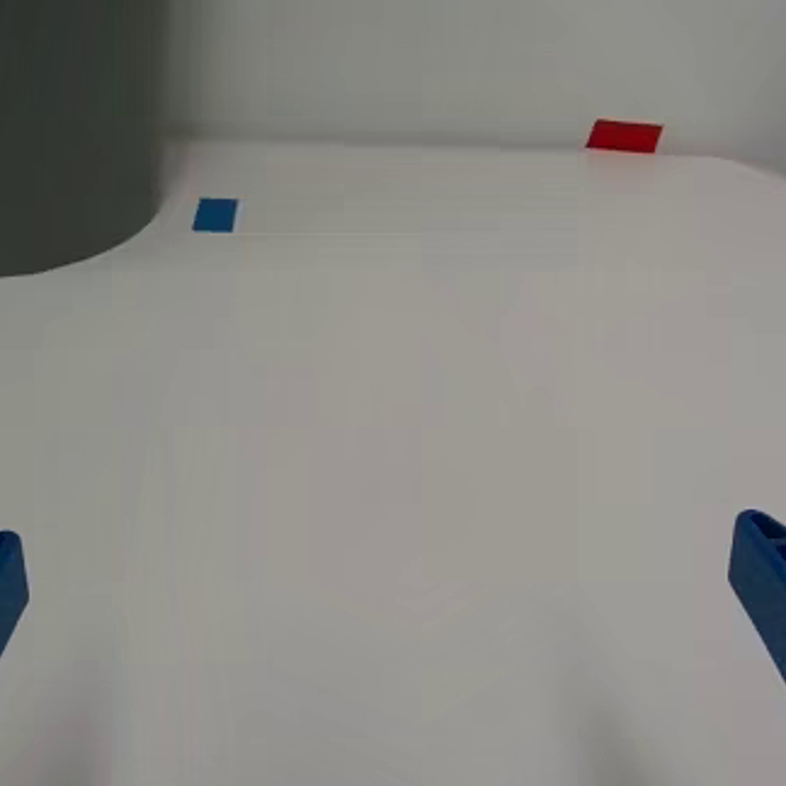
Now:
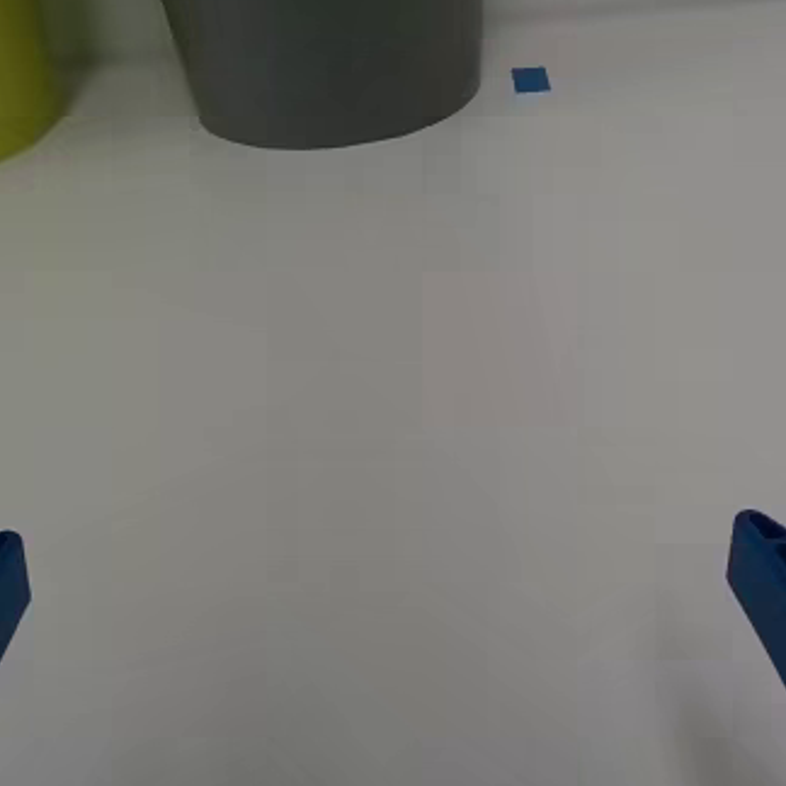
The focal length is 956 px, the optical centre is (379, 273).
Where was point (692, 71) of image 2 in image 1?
[394, 223]
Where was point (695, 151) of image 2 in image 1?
[356, 331]
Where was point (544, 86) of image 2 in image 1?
[232, 216]
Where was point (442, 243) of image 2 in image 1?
[8, 431]
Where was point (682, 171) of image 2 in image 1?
[332, 357]
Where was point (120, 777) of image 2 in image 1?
out of view
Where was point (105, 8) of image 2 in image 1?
out of view
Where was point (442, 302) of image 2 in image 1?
out of view
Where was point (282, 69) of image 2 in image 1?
out of view
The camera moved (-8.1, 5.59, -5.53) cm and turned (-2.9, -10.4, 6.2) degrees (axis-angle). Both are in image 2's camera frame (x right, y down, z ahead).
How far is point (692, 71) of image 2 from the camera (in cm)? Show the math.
Match in image 1: (394, 223)
Lens distortion: small
With the camera's turn undone = (394, 223) rotated by (2.9, 10.4, -6.2) degrees = (562, 162)
Shift in x = 562 − 692 = -130 px
Pixels from centre = 562 − 379 = 183 px
Depth = (focal length × move right − pixels from centre × move ahead) ÷ shift = (956 × (-8.1) − 183 × (-5.53)) ÷ (-130) = (-7743.6 − (-1011.99)) ÷ (-130) = -6731.61 ÷ (-130) = 51.8 cm
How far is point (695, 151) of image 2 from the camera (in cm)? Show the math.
Match in image 1: (356, 331)
Lens distortion: small
With the camera's turn undone = (356, 331) rotated by (2.9, 10.4, -6.2) degrees = (534, 276)
Shift in x = 534 − 695 = -161 px
Pixels from centre = 534 − 379 = 155 px
Depth = (focal length × move right − pixels from centre × move ahead) ÷ shift = (956 × (-8.1) − 155 × (-5.53)) ÷ (-161) = (-7743.6 − (-857.15)) ÷ (-161) = -6886.45 ÷ (-161) = 42.8 cm
